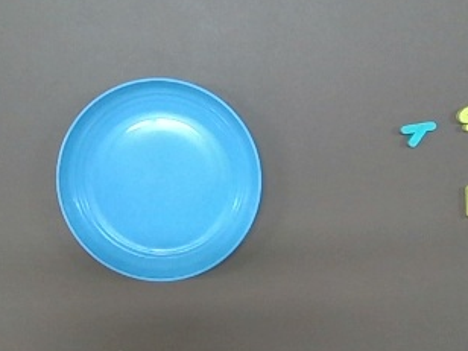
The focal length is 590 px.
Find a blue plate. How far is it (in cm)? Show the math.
Position in the image: (158, 175)
Opposite edges: (86, 107), (230, 251)
Size in pixels = √((230 − 86)² + (251 − 107)²) = 204 px
True size ≈ 19.6 cm
Distance from the camera = focal length × true size / size in pixels = 590 × 19.6 / 204 = 56.7 cm
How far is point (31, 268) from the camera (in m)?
0.602
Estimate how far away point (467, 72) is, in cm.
58.1
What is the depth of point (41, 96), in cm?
57.7
